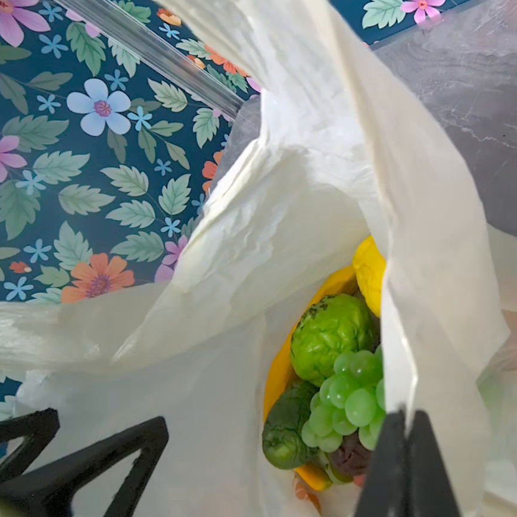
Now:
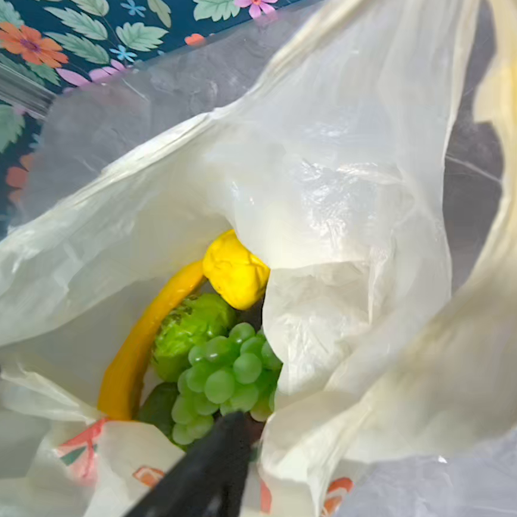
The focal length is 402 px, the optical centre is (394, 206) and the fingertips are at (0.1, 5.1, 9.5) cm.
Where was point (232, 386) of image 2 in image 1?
[373, 412]
